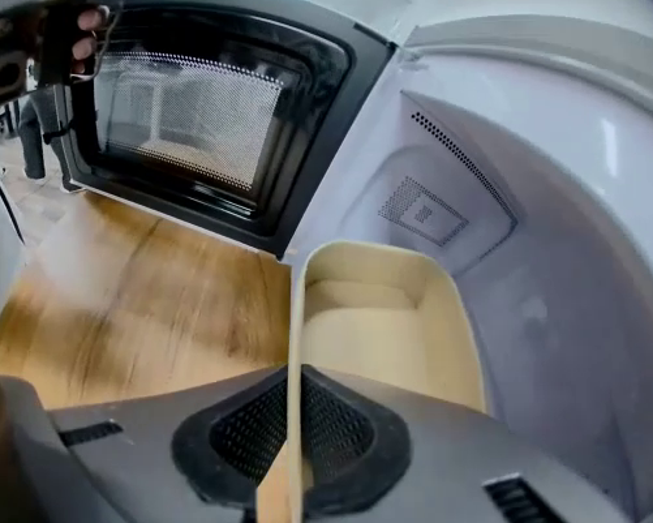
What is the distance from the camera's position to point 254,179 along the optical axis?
18.6 cm

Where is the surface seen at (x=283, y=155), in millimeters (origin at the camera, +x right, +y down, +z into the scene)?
(-35, -92, 158)

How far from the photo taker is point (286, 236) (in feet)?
0.710

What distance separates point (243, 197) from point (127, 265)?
155mm

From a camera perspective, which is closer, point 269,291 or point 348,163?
point 348,163

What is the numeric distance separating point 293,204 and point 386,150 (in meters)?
0.095

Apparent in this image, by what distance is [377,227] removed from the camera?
21.4 cm

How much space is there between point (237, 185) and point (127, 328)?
18.4 cm

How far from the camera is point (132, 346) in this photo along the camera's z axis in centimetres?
12.0

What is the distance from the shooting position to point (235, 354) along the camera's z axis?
0.549ft

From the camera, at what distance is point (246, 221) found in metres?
0.209

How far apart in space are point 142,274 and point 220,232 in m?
0.102

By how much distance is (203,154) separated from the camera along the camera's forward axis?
0.525 ft

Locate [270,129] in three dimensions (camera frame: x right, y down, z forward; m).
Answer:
(-0.044, -0.112, 0.147)

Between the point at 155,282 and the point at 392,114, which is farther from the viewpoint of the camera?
the point at 155,282

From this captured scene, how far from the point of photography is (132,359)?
114mm

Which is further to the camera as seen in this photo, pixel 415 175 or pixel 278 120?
pixel 415 175
